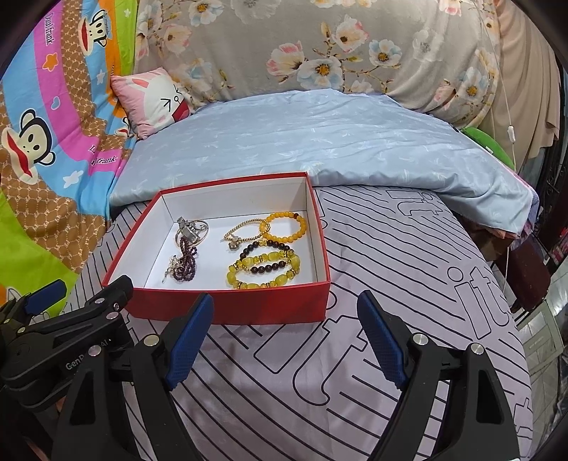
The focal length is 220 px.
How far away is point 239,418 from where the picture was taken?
0.137 meters

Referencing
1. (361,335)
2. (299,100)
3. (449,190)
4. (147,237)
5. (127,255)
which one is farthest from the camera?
(299,100)

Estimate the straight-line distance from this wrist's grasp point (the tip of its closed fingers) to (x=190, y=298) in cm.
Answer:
8.8

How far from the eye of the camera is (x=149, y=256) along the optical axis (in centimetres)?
26.4

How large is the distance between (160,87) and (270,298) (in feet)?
3.376

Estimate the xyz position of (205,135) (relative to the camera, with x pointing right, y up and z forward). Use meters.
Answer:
(-0.231, 0.300, 0.563)

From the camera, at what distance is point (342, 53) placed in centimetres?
72.2

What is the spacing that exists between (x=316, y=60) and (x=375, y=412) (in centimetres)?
116.6

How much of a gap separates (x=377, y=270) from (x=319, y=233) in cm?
9.3

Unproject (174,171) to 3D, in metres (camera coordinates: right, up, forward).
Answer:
(-0.229, 0.139, 0.401)

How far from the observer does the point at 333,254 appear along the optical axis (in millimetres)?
263

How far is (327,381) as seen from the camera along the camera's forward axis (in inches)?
6.30

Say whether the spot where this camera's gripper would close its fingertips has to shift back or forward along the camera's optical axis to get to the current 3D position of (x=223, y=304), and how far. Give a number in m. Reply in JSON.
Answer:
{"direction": "forward", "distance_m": 0.044}

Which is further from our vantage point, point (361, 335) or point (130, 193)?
point (130, 193)

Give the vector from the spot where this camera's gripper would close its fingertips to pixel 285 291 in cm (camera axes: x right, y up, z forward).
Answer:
(-0.1, -0.2, 3.1)

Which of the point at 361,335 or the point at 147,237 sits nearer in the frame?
the point at 361,335

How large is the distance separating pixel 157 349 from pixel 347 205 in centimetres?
31.9

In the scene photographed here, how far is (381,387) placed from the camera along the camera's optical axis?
5.78 inches

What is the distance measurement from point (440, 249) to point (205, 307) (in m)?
0.295

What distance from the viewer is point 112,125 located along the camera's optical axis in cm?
54.4

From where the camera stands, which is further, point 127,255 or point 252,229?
point 252,229

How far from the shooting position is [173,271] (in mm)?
254

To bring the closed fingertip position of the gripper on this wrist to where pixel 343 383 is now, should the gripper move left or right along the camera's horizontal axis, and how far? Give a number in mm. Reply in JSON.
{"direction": "right", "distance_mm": 49}

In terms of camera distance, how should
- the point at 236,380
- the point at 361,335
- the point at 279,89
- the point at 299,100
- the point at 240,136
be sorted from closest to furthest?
the point at 236,380 → the point at 361,335 → the point at 240,136 → the point at 299,100 → the point at 279,89

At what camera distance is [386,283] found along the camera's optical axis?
0.737ft

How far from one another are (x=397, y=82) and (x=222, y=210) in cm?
108.1

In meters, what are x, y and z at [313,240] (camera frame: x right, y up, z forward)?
(0.034, -0.002, 0.258)
